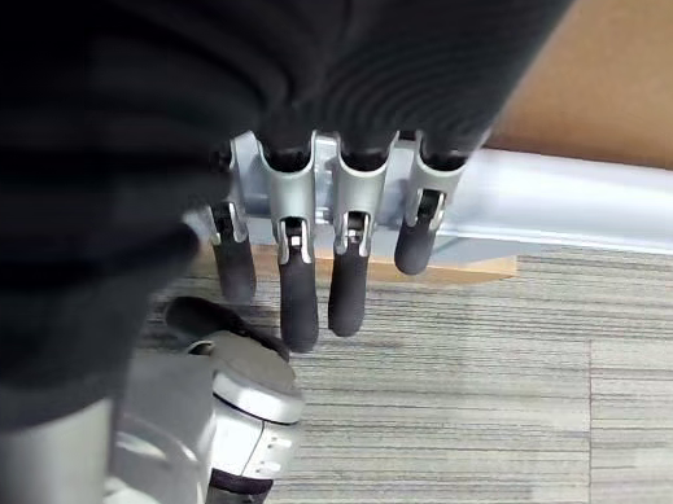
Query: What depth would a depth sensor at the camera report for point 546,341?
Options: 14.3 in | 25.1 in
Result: 25.1 in
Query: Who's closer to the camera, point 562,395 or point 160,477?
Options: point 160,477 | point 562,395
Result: point 160,477
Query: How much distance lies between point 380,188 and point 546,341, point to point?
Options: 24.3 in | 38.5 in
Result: 24.3 in
